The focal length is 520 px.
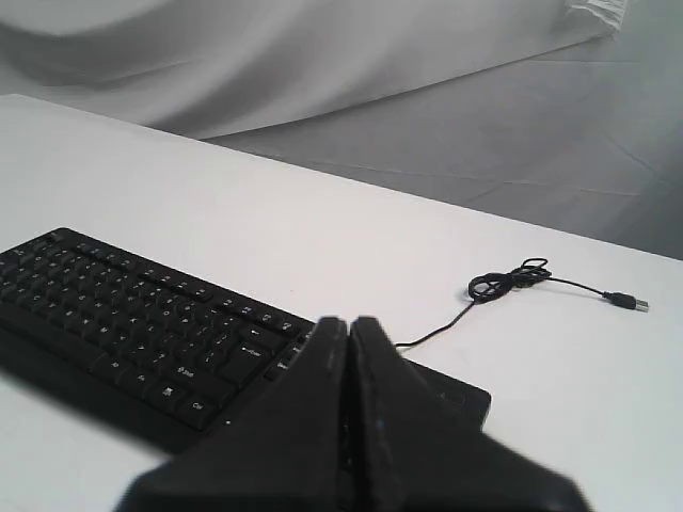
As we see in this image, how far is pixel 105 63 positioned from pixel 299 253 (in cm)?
118.4

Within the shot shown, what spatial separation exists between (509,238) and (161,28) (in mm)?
1091

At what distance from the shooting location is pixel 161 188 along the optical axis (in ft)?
2.204

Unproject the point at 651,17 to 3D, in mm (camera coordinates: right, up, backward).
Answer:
(549, 383, -937)

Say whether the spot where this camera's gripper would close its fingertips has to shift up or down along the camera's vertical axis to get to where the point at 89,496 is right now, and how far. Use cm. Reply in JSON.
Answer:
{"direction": "down", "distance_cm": 11.0}

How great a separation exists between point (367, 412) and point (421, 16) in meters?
1.113

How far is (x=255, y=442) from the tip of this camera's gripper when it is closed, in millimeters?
57

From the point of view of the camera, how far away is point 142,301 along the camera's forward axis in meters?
0.418

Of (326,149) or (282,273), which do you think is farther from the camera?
(326,149)

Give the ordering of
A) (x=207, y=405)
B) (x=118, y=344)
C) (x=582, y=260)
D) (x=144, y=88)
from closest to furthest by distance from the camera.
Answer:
1. (x=207, y=405)
2. (x=118, y=344)
3. (x=582, y=260)
4. (x=144, y=88)

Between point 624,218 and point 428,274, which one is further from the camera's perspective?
point 624,218

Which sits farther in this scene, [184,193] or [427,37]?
[427,37]

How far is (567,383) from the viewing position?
404mm

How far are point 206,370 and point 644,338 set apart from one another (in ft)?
1.216

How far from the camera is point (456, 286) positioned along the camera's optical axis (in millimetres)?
517

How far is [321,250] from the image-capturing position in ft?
1.834

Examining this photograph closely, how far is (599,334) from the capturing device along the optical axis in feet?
1.524

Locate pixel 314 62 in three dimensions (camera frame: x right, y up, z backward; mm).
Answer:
(-61, 394, -1208)

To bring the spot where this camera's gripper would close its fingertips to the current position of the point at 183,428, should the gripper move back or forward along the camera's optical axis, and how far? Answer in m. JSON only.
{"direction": "forward", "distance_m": 0.194}

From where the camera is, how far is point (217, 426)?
316 millimetres

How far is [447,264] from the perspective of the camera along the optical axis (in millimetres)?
554

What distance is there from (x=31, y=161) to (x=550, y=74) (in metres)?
0.914

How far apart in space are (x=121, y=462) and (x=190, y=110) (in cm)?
121.8

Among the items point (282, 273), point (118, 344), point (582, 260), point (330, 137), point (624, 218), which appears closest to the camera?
point (118, 344)

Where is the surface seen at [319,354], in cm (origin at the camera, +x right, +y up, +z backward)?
(-0.4, -2.2, -9.5)

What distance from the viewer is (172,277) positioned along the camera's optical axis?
0.449 metres

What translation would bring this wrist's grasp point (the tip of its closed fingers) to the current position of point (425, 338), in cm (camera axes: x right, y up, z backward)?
(6.9, -5.3, -31.7)
